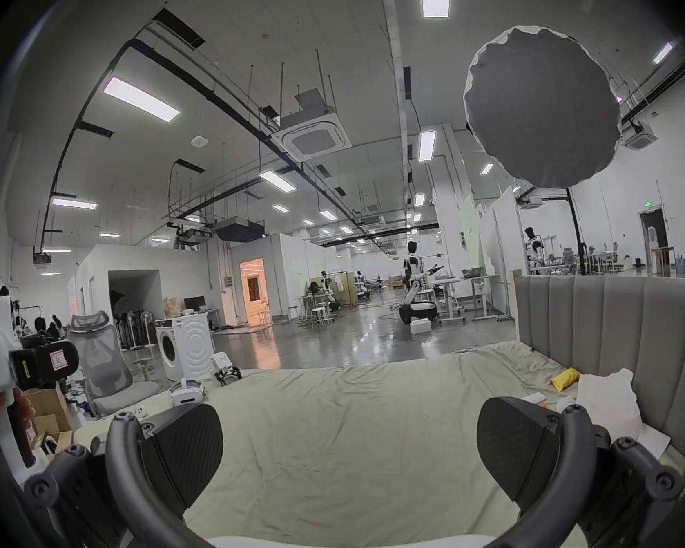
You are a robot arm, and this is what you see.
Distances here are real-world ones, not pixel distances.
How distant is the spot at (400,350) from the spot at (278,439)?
2.5 m
